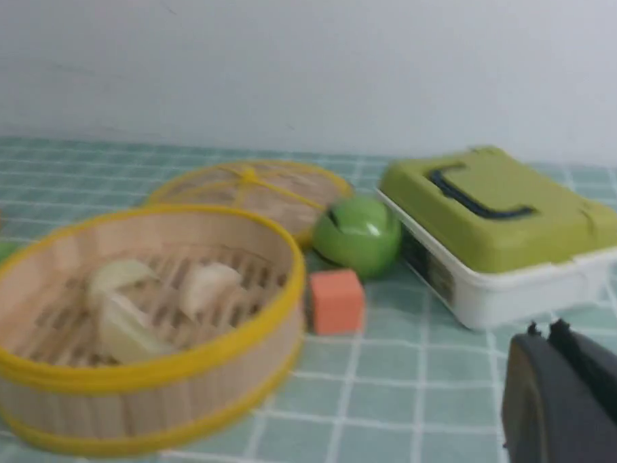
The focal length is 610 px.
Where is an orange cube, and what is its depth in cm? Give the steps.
Pixel: (337, 288)
Edges: (335, 270), (340, 333)
Size in the image = sqrt((340 - 335)**2 + (333 - 270)**2) = 63 px
True size ~ 4.6 cm
Depth = focal length * true size / size in the image = 610 * 4.6 / 63 = 44.5 cm
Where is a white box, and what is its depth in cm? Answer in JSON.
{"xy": [491, 301], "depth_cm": 42.7}
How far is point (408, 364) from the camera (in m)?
0.424
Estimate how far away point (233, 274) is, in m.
0.458
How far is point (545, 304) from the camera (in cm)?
44.9
